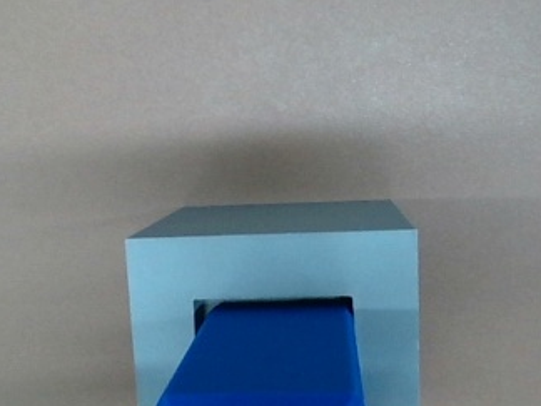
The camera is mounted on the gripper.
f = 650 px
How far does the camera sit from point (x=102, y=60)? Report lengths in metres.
That's 0.275 metres.

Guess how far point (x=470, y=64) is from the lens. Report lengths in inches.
I'd estimate 10.4 inches.

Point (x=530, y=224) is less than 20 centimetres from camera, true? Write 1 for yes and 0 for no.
0

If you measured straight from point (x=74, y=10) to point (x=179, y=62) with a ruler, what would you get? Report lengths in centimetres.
4.9 centimetres or so.

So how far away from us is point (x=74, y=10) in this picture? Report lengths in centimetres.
Point (x=74, y=10) sits about 27.4 centimetres away.

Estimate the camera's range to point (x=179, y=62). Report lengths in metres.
Roughly 0.273 metres from the viewpoint.

